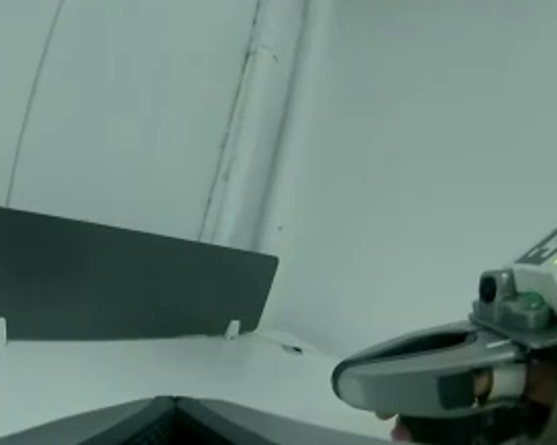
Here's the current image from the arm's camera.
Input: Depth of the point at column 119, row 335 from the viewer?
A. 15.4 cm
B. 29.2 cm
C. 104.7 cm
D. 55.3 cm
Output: D
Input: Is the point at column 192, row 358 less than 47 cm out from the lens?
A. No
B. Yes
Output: A
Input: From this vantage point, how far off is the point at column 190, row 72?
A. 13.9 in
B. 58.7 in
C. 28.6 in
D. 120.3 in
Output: C
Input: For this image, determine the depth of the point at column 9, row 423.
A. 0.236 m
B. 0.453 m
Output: A
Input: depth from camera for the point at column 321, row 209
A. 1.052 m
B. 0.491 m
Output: A
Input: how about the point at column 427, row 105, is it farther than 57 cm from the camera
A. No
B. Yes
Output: B
